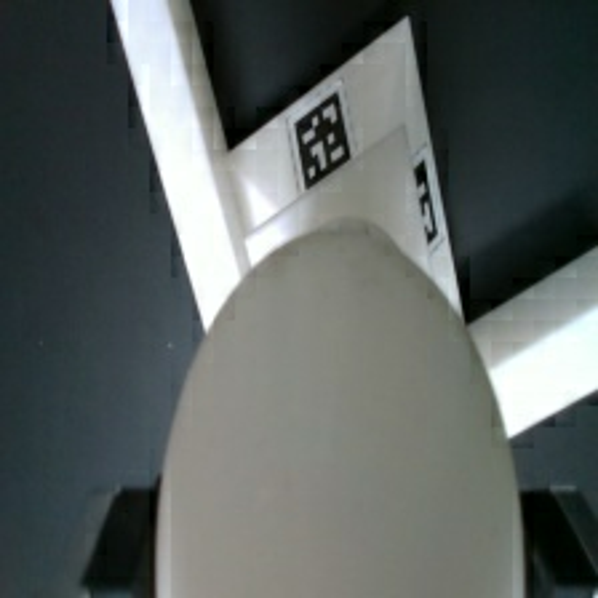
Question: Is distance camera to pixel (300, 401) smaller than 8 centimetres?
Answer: Yes

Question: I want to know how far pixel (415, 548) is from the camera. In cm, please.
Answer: Approximately 6.6 centimetres

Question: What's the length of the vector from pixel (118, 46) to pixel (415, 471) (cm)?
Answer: Approximately 18.0 centimetres

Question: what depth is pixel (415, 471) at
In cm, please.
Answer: Approximately 6.7 centimetres

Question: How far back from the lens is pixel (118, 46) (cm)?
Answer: Approximately 19.2 centimetres

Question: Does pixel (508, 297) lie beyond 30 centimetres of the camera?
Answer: No

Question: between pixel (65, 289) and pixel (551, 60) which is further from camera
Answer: Pixel (65, 289)

